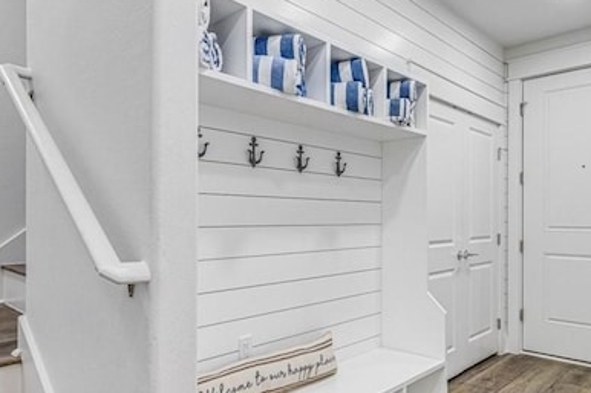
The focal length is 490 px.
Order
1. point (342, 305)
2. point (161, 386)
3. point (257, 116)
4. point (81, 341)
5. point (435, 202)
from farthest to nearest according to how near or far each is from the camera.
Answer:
point (435, 202) > point (342, 305) > point (257, 116) > point (81, 341) > point (161, 386)

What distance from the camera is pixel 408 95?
8.36ft

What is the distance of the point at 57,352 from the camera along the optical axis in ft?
4.49

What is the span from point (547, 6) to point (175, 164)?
3.59m

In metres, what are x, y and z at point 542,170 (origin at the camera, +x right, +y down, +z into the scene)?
(2.06, -0.20, 4.23)

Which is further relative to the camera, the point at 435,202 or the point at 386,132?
the point at 435,202

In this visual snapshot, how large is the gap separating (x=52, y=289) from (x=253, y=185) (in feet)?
3.06

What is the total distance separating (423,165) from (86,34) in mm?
1850

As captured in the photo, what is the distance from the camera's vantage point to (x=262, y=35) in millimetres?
1991

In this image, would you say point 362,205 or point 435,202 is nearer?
point 362,205

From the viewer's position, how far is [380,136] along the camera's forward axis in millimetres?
2645

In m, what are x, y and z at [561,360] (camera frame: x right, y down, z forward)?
(2.19, 1.37, 4.07)

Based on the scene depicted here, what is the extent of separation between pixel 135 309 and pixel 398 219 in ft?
6.23

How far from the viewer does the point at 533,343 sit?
13.9 feet

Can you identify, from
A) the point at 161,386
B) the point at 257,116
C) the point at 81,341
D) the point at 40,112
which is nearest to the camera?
the point at 161,386

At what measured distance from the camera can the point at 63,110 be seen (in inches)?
55.0

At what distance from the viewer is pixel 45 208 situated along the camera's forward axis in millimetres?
1459

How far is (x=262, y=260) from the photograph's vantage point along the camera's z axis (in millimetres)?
2118

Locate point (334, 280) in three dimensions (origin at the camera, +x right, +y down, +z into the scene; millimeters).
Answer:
(196, 437, 2482)

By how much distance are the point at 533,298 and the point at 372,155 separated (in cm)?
247

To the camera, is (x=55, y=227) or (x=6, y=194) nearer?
(x=55, y=227)

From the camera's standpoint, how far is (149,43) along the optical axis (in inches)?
41.1

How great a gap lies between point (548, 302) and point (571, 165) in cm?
114
